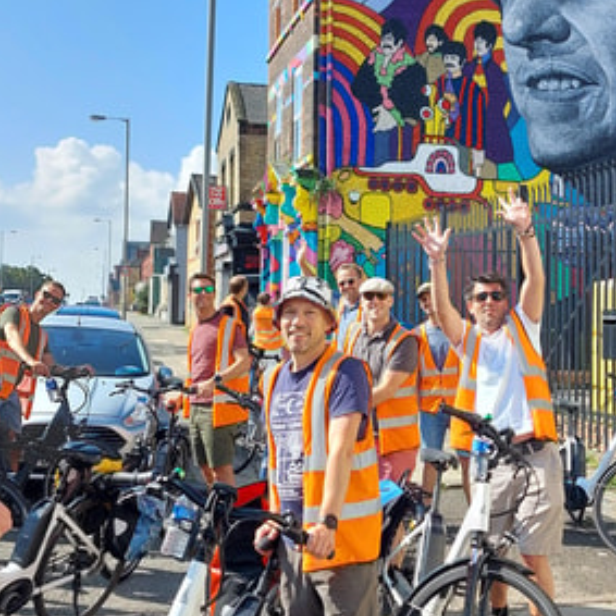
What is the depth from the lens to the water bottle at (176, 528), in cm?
318.4
